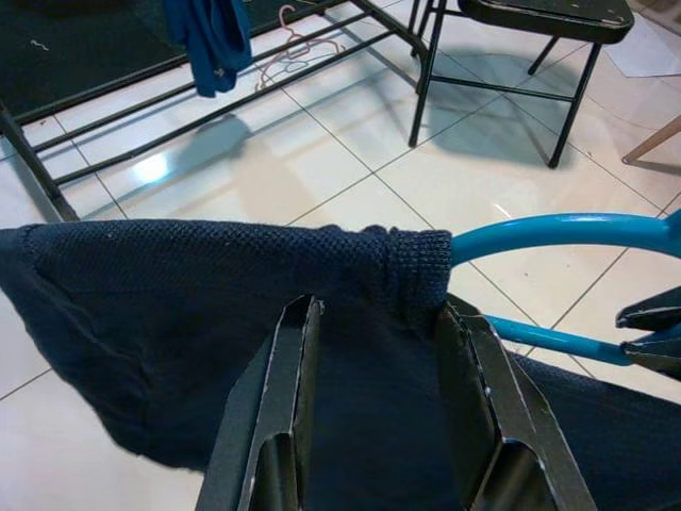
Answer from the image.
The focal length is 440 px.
Is the gap between the camera and the spot at (553, 155) smaller than 2000 millimetres? Write 1 for yes and 0 for no. 1
Is the gap between the camera and the spot at (244, 64) smaller than 2000 millimetres? Write 1 for yes and 0 for no. 1
Is the gap between the camera and the spot at (258, 198) smaller than 1500 millimetres? Write 1 for yes and 0 for no. 1
